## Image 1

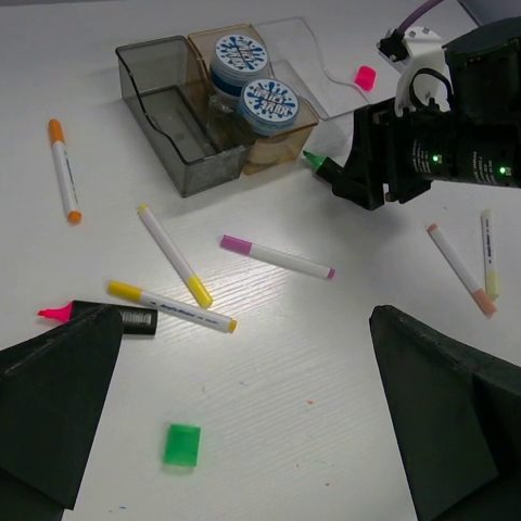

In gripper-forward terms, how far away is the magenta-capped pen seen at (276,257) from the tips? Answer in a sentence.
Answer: The approach-axis offset between the TCP and the magenta-capped pen seen at (276,257) is 20.4 centimeters.
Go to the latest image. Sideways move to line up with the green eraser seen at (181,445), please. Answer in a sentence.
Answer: Measured left/right from the fingertips, the green eraser seen at (181,445) sits 5.9 centimeters left.
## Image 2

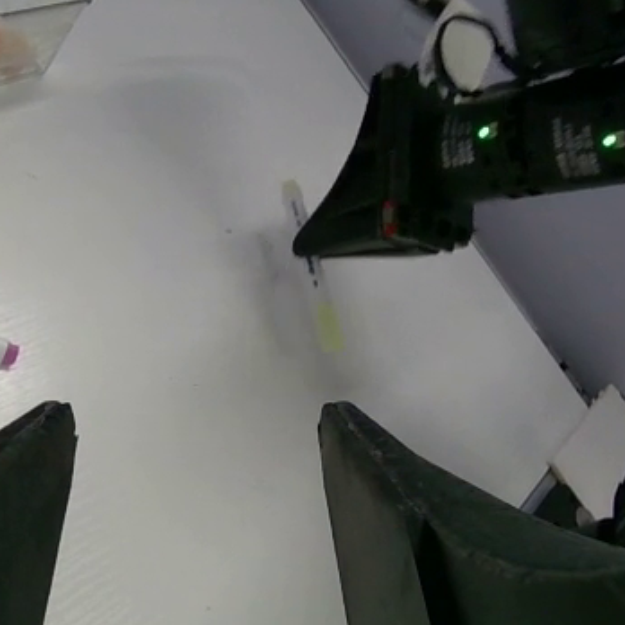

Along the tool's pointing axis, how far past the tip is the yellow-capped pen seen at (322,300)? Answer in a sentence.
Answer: The yellow-capped pen seen at (322,300) lies ahead of the gripper tips, along the gripper axis, by 26.1 centimeters.
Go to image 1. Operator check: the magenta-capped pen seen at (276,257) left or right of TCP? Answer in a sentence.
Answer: To reach the magenta-capped pen seen at (276,257), the hand has to go right.
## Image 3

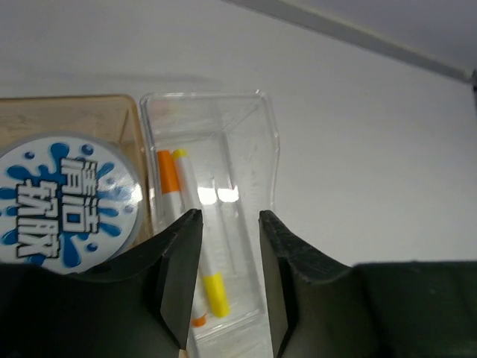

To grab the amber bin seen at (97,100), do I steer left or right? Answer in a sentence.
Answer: To bring the tool in line with the amber bin seen at (97,100), nudge it left.
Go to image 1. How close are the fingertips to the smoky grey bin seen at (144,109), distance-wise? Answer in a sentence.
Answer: From the end effector fingertips to the smoky grey bin seen at (144,109) it is 36.6 centimeters.
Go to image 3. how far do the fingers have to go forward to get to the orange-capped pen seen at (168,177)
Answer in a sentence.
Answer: Along where the gripper points, the separation between its tips and the orange-capped pen seen at (168,177) is 4.8 centimeters.
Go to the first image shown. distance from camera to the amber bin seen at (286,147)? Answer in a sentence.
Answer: The amber bin seen at (286,147) appears at a camera distance of 47.0 centimeters.
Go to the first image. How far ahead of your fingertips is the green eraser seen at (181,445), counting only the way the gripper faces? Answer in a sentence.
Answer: Projected onto the approach axis, the distance from the fingertips to the green eraser seen at (181,445) comes to 2.3 centimeters.
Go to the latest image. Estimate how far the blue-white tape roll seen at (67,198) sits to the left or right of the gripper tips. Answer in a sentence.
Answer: For the fingers to line up with the blue-white tape roll seen at (67,198), the hand should shift 6.6 centimeters left.
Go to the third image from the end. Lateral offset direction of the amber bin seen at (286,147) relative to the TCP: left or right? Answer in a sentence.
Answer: Relative to the gripper, the amber bin seen at (286,147) is on the right.
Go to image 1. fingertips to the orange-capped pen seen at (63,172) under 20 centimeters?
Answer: no
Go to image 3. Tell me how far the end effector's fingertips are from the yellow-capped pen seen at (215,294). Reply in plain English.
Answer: Distance from the fingertips to the yellow-capped pen seen at (215,294): 8.1 centimeters.
